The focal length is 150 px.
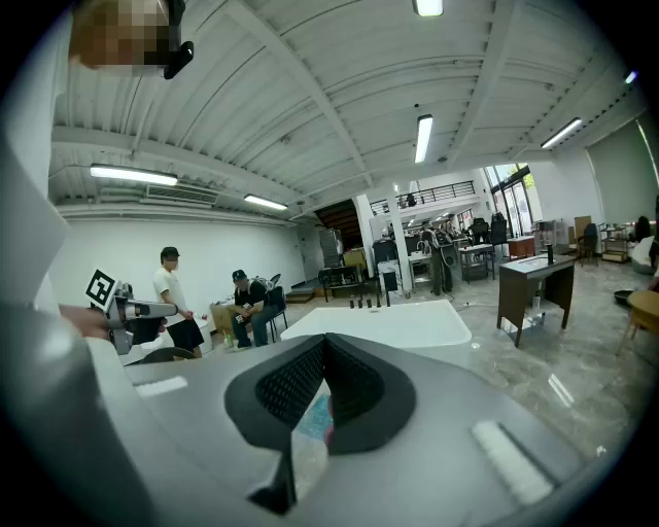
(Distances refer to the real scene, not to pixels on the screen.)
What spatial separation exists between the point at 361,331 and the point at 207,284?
10.722 ft

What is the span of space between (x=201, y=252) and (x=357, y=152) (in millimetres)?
3673

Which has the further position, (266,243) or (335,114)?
(266,243)

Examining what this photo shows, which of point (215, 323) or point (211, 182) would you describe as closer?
point (211, 182)

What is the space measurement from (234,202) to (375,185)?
348.0 cm

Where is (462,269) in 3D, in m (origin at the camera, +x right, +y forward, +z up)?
(3.180, 2.925, -0.276)

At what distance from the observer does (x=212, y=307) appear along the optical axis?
2.738 metres

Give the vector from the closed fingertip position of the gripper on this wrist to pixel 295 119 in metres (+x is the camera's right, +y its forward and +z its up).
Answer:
(-0.366, 1.406, 1.725)

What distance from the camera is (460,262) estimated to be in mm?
2979

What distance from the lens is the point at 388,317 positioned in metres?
1.414

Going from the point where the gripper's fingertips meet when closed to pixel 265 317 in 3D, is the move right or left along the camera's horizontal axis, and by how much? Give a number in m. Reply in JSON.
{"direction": "left", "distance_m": 0.849}

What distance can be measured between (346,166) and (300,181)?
102.2 centimetres

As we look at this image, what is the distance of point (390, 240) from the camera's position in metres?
3.834

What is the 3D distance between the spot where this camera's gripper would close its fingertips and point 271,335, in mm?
2921

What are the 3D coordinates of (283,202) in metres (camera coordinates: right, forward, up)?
(-1.112, 3.921, 1.459)

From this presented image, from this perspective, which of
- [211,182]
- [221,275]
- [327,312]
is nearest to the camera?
[327,312]

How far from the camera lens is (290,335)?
137.1 centimetres

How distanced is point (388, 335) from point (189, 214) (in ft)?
12.256

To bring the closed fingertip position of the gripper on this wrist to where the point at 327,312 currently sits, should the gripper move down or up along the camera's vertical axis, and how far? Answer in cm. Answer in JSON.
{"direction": "down", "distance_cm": 59.3}

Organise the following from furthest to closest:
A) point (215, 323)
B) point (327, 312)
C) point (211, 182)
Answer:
point (215, 323)
point (211, 182)
point (327, 312)

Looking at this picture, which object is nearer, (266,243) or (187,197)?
(187,197)

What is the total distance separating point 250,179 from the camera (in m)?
2.387

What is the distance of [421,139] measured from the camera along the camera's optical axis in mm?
1681

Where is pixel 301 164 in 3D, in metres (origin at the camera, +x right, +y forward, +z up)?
(-0.436, 2.516, 1.660)

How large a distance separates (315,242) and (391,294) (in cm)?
356.7

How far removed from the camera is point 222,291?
3.178 metres

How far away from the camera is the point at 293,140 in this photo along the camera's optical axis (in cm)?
188.4
